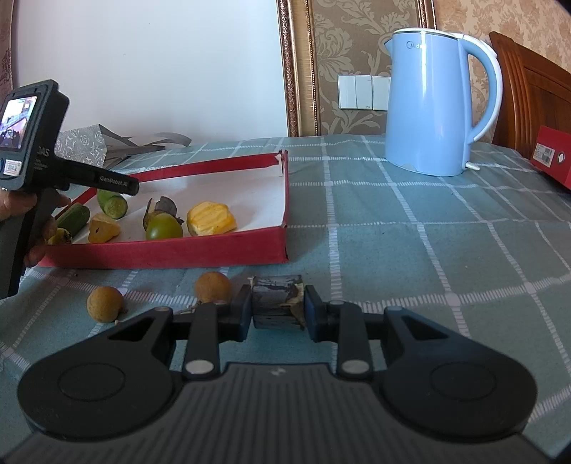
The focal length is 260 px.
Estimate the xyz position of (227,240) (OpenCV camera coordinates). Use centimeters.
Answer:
(-3.7, 1.1, 19.9)

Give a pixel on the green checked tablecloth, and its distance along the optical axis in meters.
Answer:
[428,250], 0.211 meters

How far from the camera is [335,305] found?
0.094 m

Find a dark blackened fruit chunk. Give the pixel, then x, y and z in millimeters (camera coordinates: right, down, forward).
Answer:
[277, 300], at (0, 37, 129)

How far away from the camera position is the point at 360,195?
0.316 m

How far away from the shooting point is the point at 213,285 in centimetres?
17.1

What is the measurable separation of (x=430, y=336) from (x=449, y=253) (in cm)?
17.4

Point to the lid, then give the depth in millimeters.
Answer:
[178, 255], 207 millimeters

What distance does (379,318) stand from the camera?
85 millimetres

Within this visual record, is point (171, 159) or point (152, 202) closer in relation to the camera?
point (152, 202)

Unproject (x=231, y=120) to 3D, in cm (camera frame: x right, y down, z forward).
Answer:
(-13.7, -31.5, 75.1)

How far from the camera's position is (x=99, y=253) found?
0.209 m

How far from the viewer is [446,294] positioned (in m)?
0.166

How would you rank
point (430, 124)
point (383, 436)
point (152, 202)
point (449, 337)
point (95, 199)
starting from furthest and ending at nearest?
point (95, 199) → point (430, 124) → point (152, 202) → point (449, 337) → point (383, 436)

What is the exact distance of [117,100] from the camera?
72.7 centimetres

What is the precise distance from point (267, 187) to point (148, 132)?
67.0cm

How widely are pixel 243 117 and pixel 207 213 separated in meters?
0.583

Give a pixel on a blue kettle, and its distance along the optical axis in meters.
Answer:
(434, 104), 0.317 meters

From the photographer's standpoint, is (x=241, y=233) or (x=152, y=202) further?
(x=152, y=202)

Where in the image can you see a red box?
(553,155)

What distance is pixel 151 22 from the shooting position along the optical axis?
0.587 meters

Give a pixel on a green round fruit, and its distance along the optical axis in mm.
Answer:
(164, 228), 227 mm

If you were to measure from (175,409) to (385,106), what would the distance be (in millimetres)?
717
